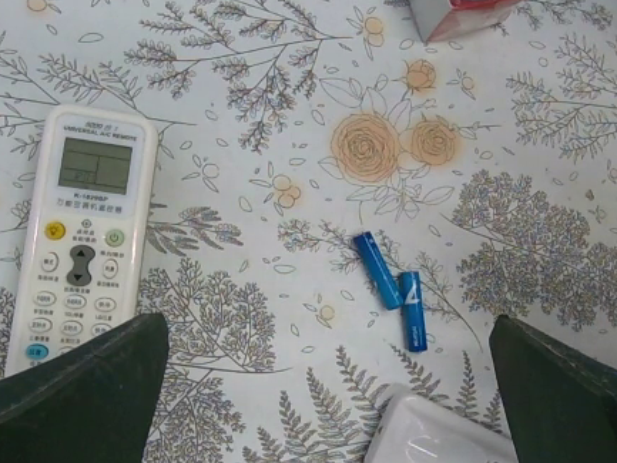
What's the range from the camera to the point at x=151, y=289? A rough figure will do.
approximately 11 inches
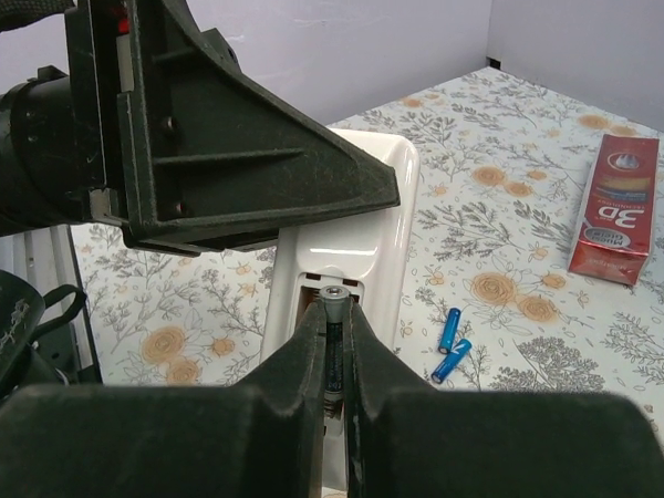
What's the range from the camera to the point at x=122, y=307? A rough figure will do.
approximately 17 inches
